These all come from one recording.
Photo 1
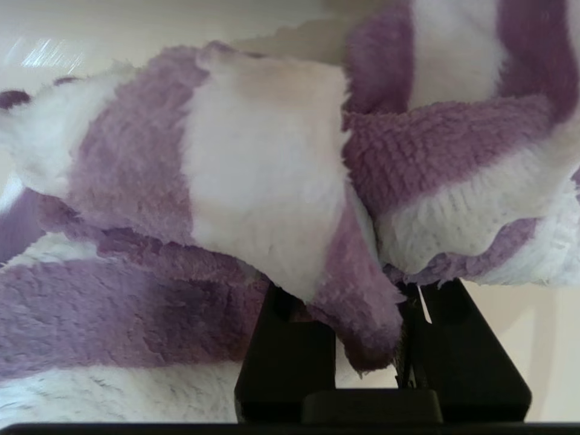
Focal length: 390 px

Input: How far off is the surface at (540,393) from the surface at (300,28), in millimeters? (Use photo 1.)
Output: About 196 mm.
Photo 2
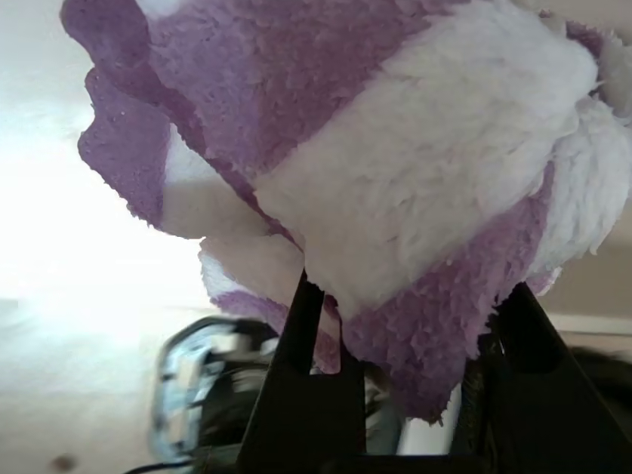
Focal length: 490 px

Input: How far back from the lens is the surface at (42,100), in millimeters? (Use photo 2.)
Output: Approximately 315 mm.
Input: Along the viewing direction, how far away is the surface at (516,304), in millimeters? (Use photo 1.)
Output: Roughly 172 mm from the viewpoint.
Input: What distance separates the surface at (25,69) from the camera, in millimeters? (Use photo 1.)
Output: Looks like 159 mm.
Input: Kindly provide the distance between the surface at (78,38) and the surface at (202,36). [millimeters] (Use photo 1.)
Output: Looks like 47 mm.
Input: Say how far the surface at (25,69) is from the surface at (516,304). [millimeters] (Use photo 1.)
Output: Around 227 mm, point to point.
